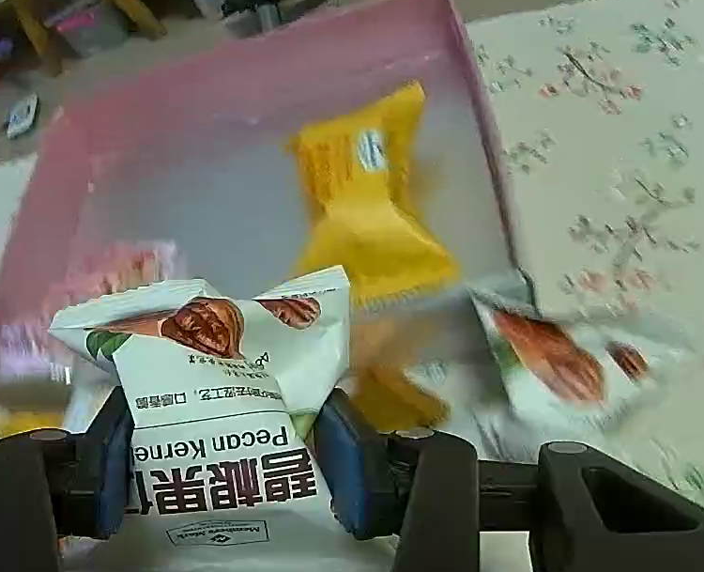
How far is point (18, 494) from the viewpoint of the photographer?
0.073m

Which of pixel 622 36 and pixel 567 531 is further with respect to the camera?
pixel 622 36

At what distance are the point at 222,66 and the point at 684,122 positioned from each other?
0.254 metres

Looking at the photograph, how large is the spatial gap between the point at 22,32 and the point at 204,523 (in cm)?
123.7

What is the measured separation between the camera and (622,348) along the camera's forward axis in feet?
0.676

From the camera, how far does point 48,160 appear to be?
1.248ft

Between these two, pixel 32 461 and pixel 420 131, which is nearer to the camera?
pixel 32 461

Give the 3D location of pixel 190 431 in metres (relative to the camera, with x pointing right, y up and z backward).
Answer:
(-0.027, -0.025, -0.116)

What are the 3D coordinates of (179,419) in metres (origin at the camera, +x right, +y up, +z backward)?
(-0.029, -0.023, -0.117)

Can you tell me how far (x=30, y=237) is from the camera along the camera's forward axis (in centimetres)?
35.2

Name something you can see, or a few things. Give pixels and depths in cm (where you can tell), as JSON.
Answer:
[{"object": "pink tray", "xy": [474, 103]}, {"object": "yellow packet", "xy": [356, 194], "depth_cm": 26.9}, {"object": "white pecan packet", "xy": [224, 401], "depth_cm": 11.9}]

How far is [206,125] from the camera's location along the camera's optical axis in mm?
409

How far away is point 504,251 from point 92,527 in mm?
235

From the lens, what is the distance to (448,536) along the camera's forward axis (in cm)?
7.4

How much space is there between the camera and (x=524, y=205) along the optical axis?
307mm

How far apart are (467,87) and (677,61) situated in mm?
117

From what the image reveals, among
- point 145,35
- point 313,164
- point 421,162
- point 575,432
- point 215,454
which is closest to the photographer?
point 215,454

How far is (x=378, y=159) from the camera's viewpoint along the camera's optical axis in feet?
0.907
